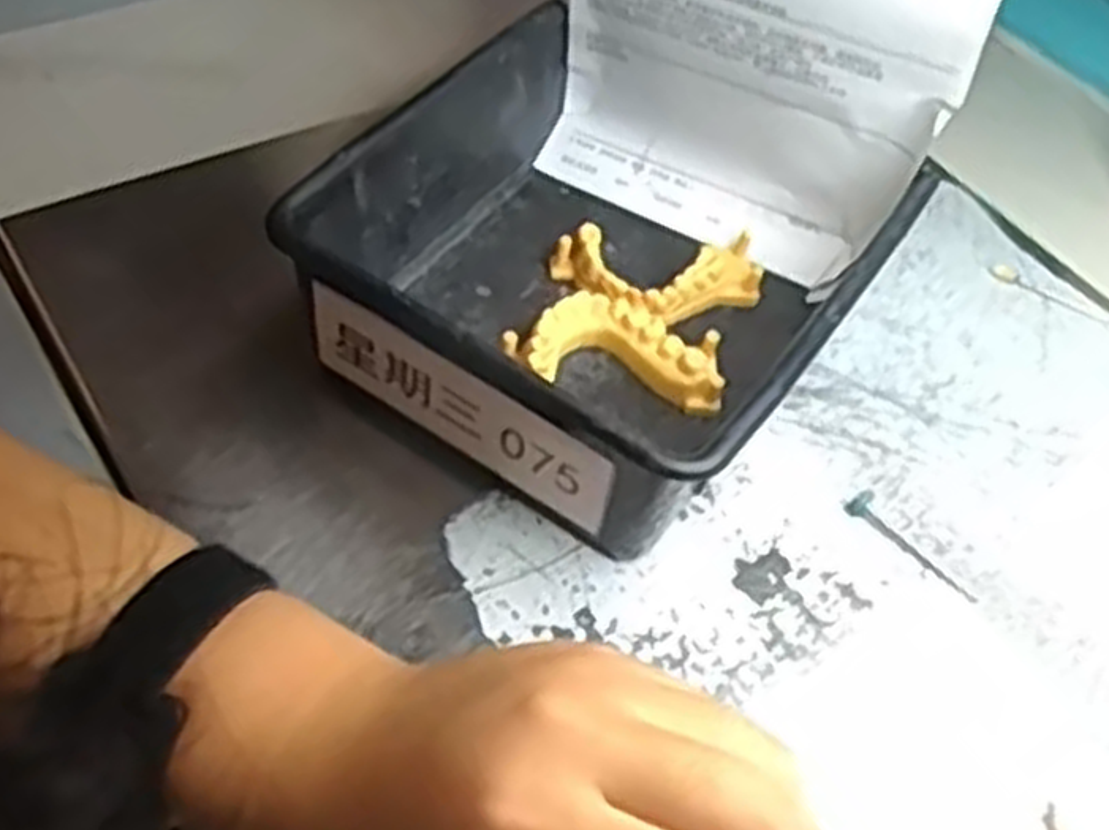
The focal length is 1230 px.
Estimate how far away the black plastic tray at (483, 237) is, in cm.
42.2
